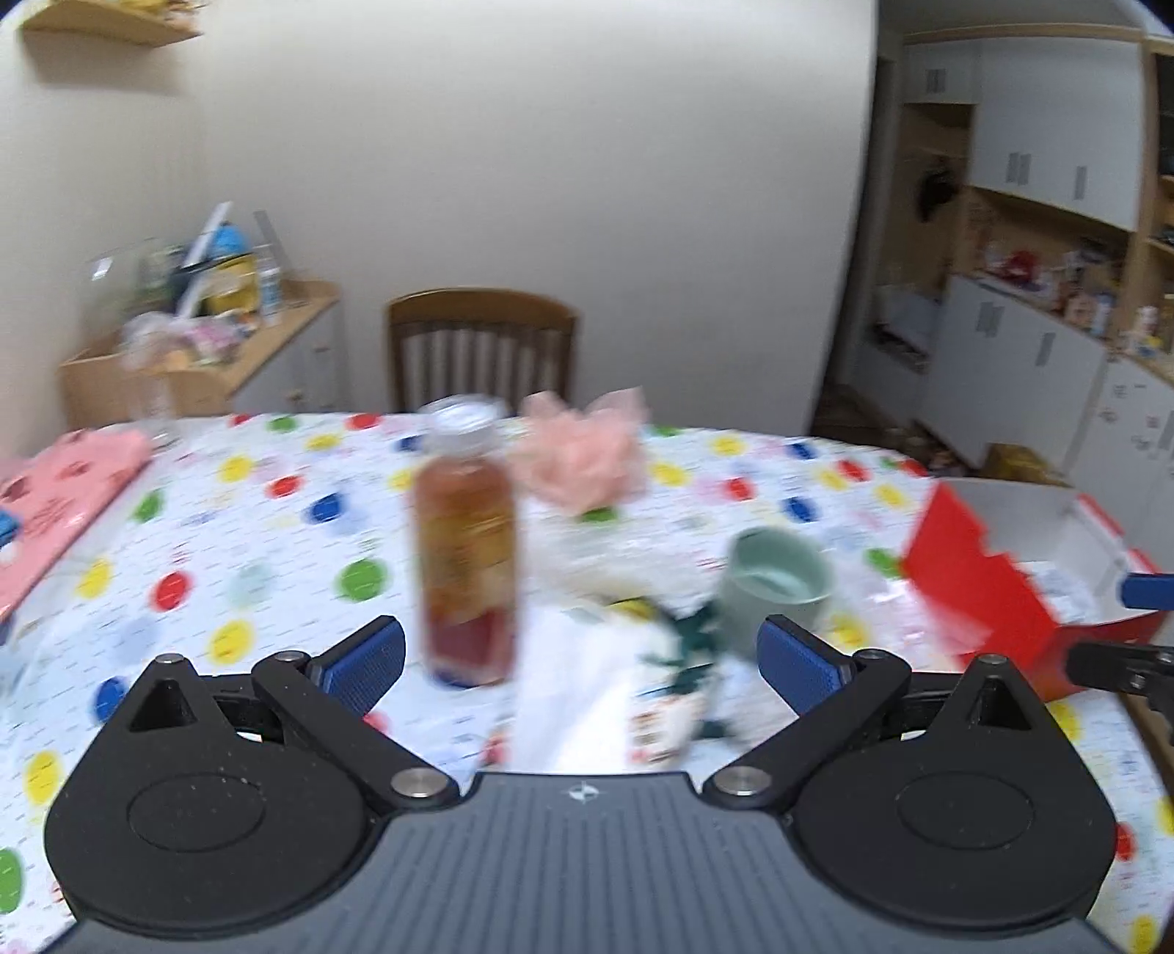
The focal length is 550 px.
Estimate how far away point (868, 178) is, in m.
2.469
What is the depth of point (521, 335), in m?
1.231
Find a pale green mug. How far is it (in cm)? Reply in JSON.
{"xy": [776, 571], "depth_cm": 41.8}
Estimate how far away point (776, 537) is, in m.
0.410
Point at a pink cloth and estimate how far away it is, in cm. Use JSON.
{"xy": [577, 461], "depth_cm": 50.0}
